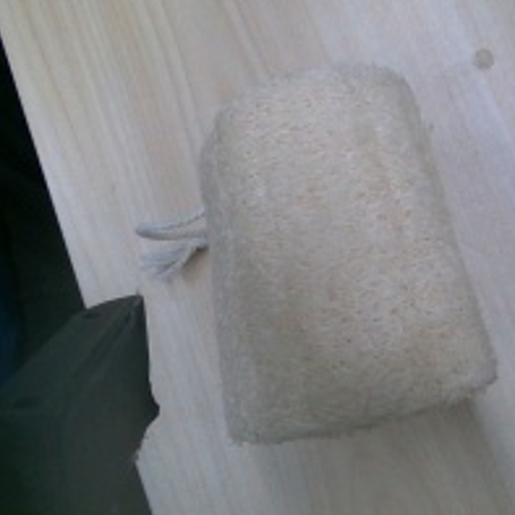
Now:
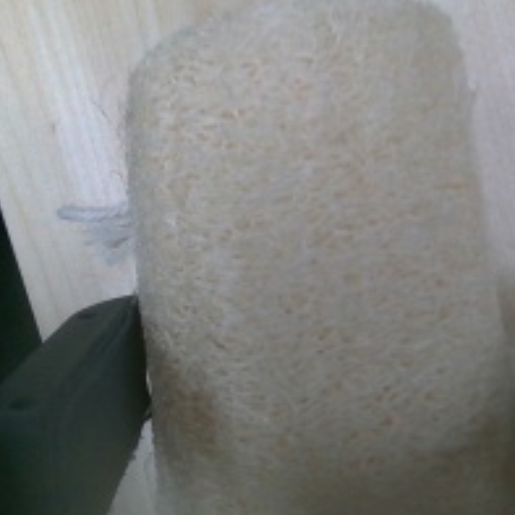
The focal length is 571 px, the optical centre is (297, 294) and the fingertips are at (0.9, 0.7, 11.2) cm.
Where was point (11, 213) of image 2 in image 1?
[77, 253]
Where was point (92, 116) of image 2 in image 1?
[145, 177]
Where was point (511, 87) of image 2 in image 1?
[448, 134]
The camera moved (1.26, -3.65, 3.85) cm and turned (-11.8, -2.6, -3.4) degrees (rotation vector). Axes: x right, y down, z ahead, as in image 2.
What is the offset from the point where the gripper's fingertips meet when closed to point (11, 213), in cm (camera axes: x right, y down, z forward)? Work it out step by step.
In image 1: (77, 253)
Lens distortion: small
Corrected for the turn = (77, 253) rotated by (11.8, 2.6, 3.4) degrees = (105, 120)
Disparity in x = 105 - 11 = 94 px
Pixels from centre = 105 - 297 = -192 px
Depth = (focal length × move right - pixels from centre × move ahead) / disparity = (571 × 1.26 - (-192) × 3.85) / 94 = (719.46 - (-739.2)) / 94 = 1458.66 / 94 = 15.5 cm
Right of the camera = (x - centre x) × depth / focal length = (11 - 297) × 15.5 / 571 = -7.8 cm
Down from the camera = (y - centre y) × depth / focal length = (213 - 294) × 15.5 / 571 = -2.2 cm
From the fingertips = (right, down, depth) - fingertips = (-7.8, -2.2, 15.5) - (0.9, 0.7, 11.2) = (-8.7, -2.9, 4.3) cm
Between the fingers? no
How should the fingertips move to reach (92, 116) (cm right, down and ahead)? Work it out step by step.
In image 1: (145, 177)
Lens distortion: small
Corrected for the turn = (145, 177) rotated by (11.8, 2.6, 3.4) degrees = (174, 40)
Disparity in x = 174 - 92 = 82 px
Pixels from centre = 174 - 297 = -123 px
Depth = (focal length × move right - pixels from centre × move ahead) / disparity = (571 × 1.26 - (-123) × 3.85) / 82 = (719.46 - (-473.55)) / 82 = 1193.01 / 82 = 14.5 cm
Right of the camera = (x - centre x) × depth / focal length = (92 - 297) × 14.5 / 571 = -5.2 cm
Down from the camera = (y - centre y) × depth / focal length = (116 - 294) × 14.5 / 571 = -4.5 cm
From the fingertips = (right, down, depth) - fingertips = (-5.2, -4.5, 14.5) - (0.9, 0.7, 11.2) = (-6.1, -5.2, 3.3) cm
Between the fingers? no
